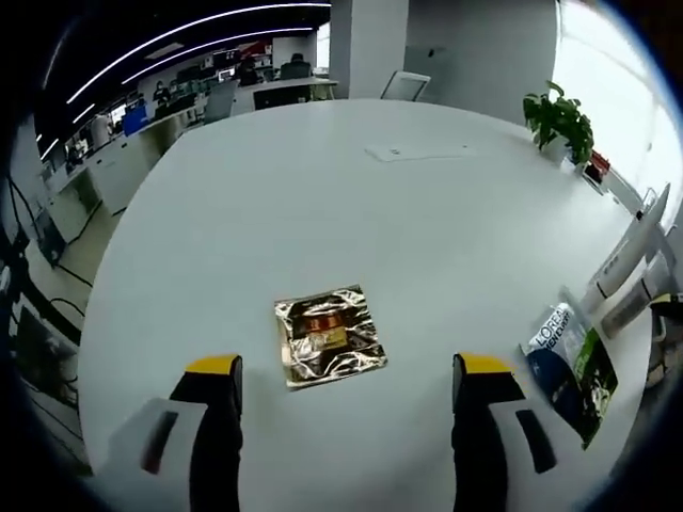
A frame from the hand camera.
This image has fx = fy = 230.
Q1. The point at (355, 302) vs the point at (371, 73): is the first one farther from the camera?
A1. No

Q2. The point at (339, 319) vs the point at (382, 178): is the first one farther from the camera?
A2. No

Q3. The point at (434, 319) vs the point at (253, 195): is the first one farther from the camera?
A3. No

Q4. Please give distance of the point at (434, 319) from the point at (355, 302). [centimetres]
A4. 5.9 cm

